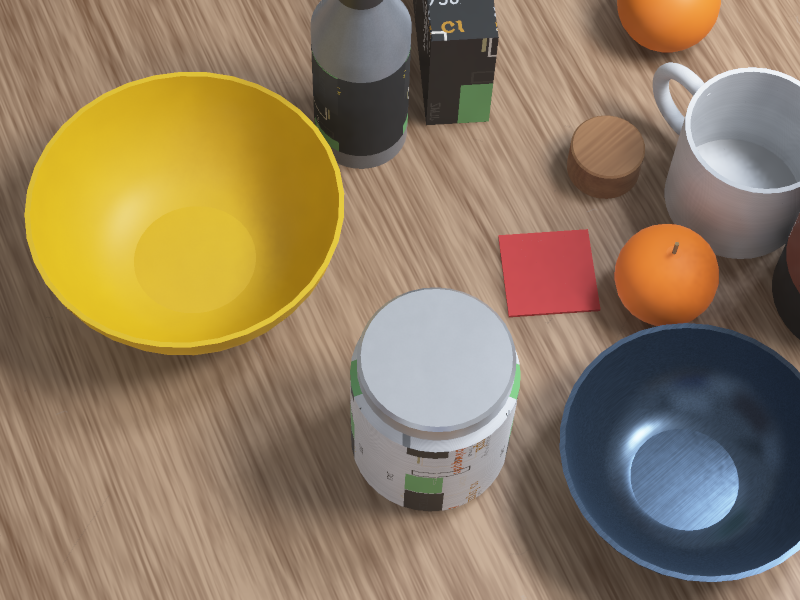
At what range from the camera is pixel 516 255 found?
3.430 feet

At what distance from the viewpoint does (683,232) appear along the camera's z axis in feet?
3.276

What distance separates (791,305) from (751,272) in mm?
43

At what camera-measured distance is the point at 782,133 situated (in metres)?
1.059

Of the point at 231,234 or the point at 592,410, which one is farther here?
the point at 231,234

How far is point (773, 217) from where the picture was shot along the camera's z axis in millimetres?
1008

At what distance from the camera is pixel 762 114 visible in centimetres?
105.5

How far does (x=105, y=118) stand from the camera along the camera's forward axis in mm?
1022

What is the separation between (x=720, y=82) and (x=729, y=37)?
0.377ft

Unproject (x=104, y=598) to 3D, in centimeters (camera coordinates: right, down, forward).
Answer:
(-16.0, 16.2, 94.6)

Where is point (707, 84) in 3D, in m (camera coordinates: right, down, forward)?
(0.179, -0.125, 1.014)

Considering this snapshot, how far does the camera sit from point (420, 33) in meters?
1.086

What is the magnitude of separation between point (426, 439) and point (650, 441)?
16.7 cm

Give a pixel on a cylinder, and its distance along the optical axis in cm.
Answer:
[605, 157], 105.0 cm

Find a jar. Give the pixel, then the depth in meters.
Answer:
(433, 398), 0.881 meters

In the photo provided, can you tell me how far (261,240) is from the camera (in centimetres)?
104.3

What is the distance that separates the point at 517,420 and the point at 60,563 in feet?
0.879

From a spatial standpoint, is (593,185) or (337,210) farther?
(593,185)
